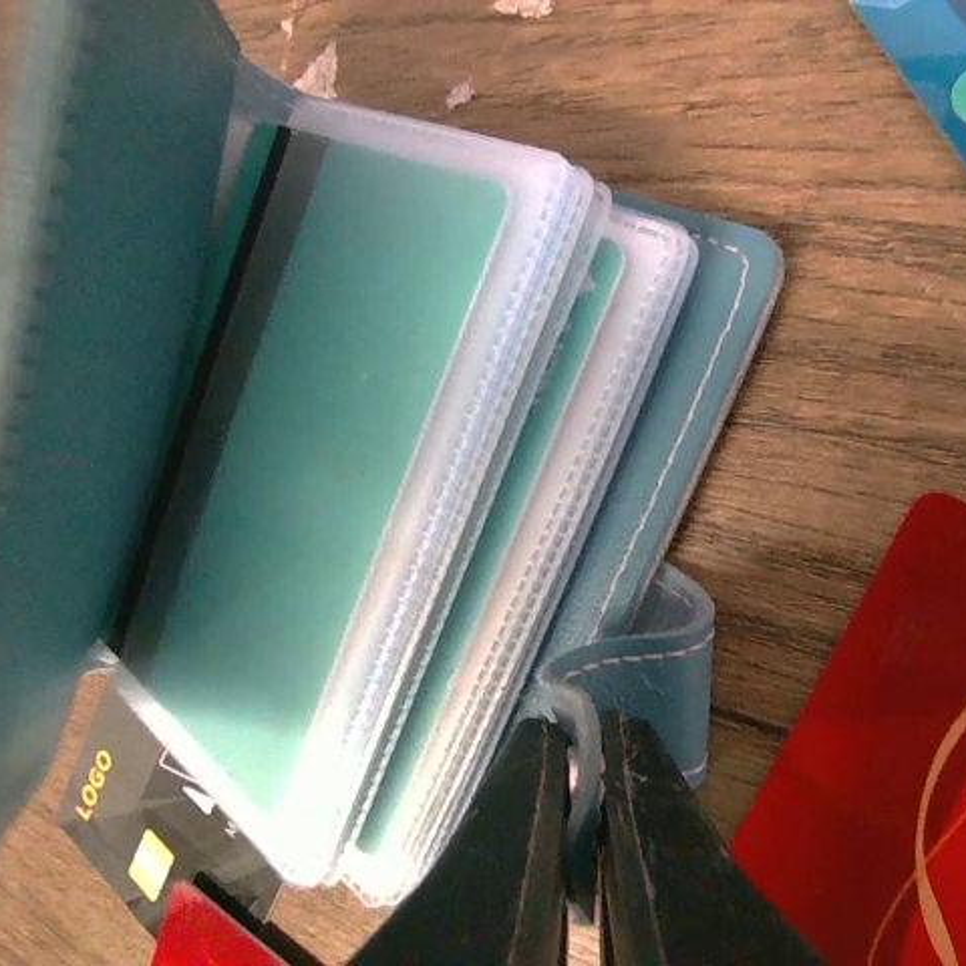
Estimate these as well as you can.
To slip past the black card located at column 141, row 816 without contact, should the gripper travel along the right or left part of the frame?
Right
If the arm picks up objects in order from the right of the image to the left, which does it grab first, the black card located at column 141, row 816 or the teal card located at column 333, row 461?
The teal card
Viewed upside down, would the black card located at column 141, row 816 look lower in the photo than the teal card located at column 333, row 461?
No
